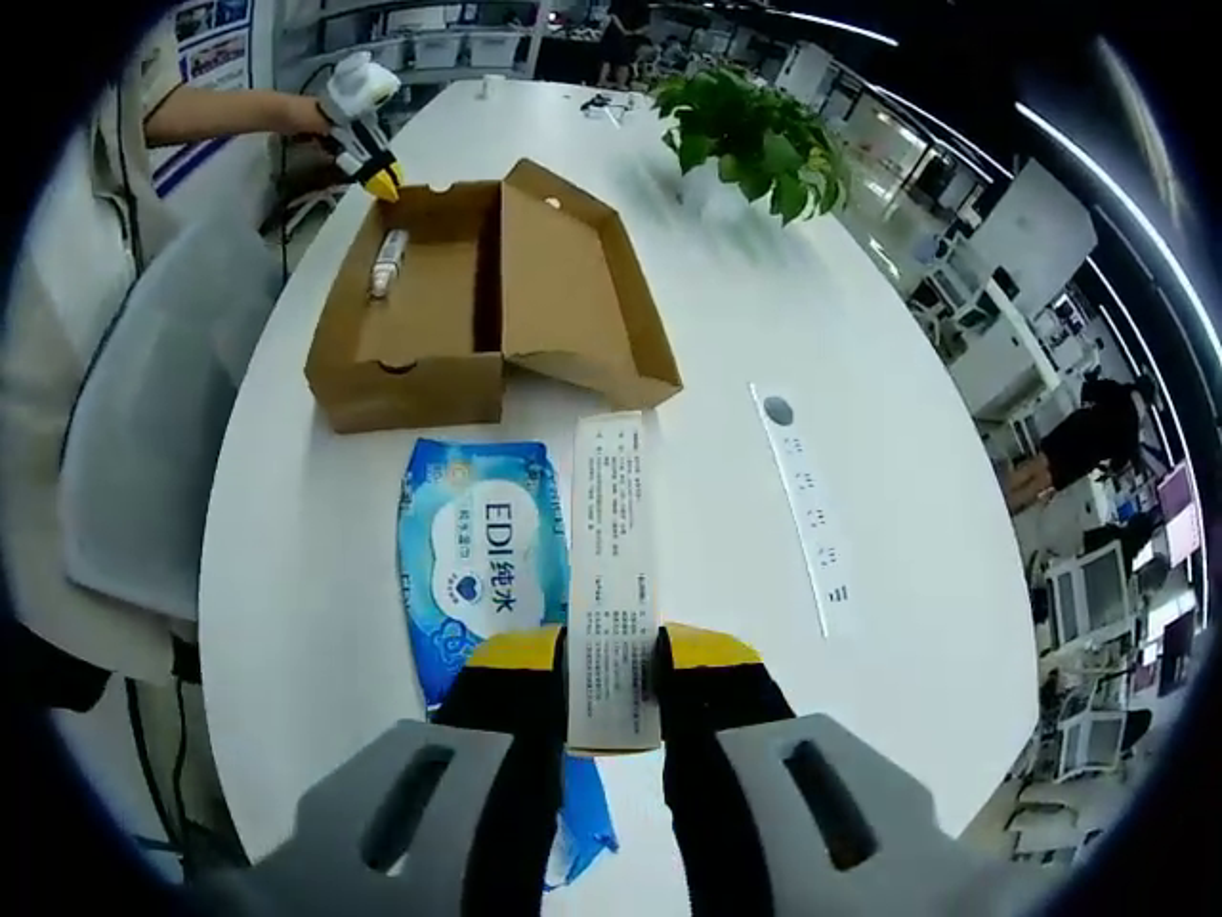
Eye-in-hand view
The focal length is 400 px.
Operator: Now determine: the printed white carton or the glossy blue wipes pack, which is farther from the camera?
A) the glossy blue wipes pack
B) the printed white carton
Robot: A
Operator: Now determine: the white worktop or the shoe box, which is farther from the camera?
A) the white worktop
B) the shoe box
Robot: A
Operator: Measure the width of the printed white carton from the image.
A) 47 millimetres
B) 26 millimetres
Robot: B
